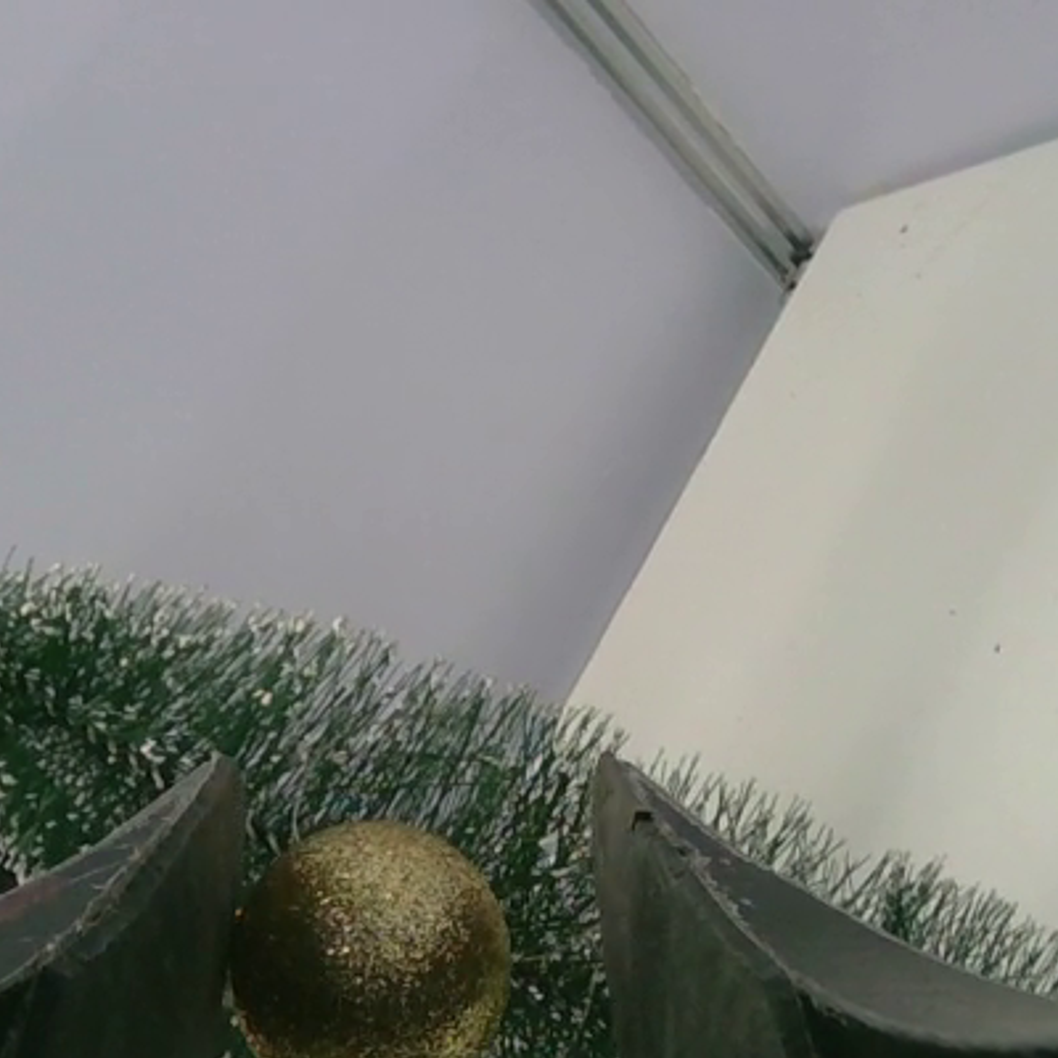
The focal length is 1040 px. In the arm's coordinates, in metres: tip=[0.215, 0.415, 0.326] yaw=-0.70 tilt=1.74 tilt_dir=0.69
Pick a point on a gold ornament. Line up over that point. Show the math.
Gold ornament: at (374, 945)
Spot straight below the gripper: right of the picture
Error right in the picture ~ -0.009 m
Error up in the picture ~ -0.022 m
Picture right, in the arm's axes = (cos(yaw), sin(yaw)) = (cos(-0.70), sin(-0.70)) = (0.765, -0.644)
Picture up, in the arm's axes = (-sin(yaw), cos(yaw)) = (0.644, 0.765)
Move = error right * picture right + error up * picture up = -0.009 * (0.765, -0.644) + (-0.022) * (0.644, 0.765) = (-0.021, -0.011) m
New position = tip + move = (0.215, 0.415) + (-0.021, -0.011) = (0.194, 0.404) m
Distance to move = sqrt((-0.021)**2 + (-0.011)**2) = 0.024 m
Already lined up (within 0.02 m)? 0.024 >= 0.02, so no
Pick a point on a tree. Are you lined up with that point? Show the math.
Tree: at (72, 689)
Spot straight below the gripper: right of the picture
Error right in the picture ~ -0.050 m
Error up in the picture ~ 0.034 m
Picture right, in the arm's axes = (cos(yaw), sin(yaw)) = (cos(-0.70), sin(-0.70)) = (0.765, -0.644)
Picture up, in the arm's axes = (-sin(yaw), cos(yaw)) = (0.644, 0.765)
Move = error right * picture right + error up * picture up = -0.050 * (0.765, -0.644) + 0.034 * (0.644, 0.765) = (-0.016, 0.058) m
New position = tip + move = (0.215, 0.415) + (-0.016, 0.058) = (0.199, 0.473) m
Distance to move = sqrt((-0.016)**2 + 0.058**2) = 0.060 m
Lined up (within 0.02 m)? 0.060 >= 0.02, so no
